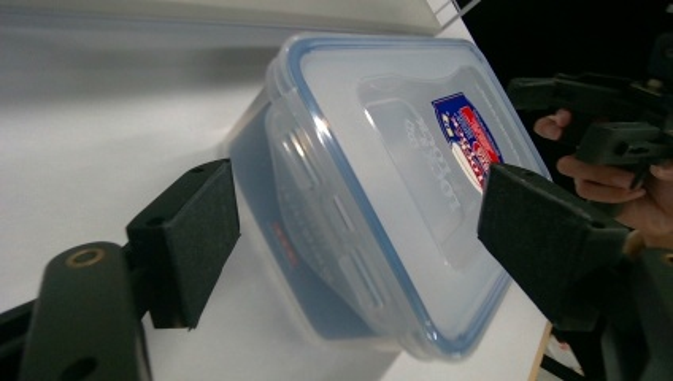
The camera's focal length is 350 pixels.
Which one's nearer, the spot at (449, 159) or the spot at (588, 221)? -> spot at (588, 221)
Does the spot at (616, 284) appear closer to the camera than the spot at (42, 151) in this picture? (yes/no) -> yes
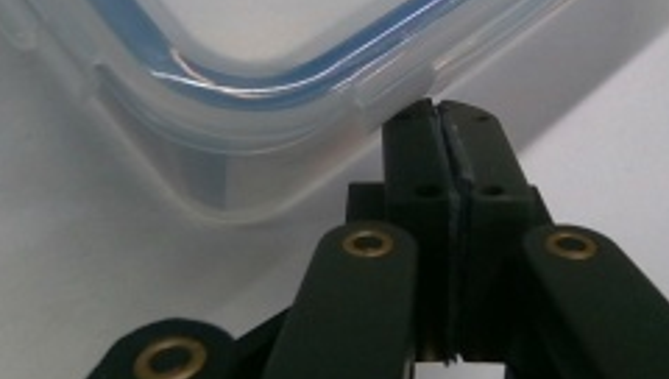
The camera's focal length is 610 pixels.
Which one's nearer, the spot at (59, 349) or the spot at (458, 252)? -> spot at (458, 252)
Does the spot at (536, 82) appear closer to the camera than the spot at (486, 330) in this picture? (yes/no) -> no
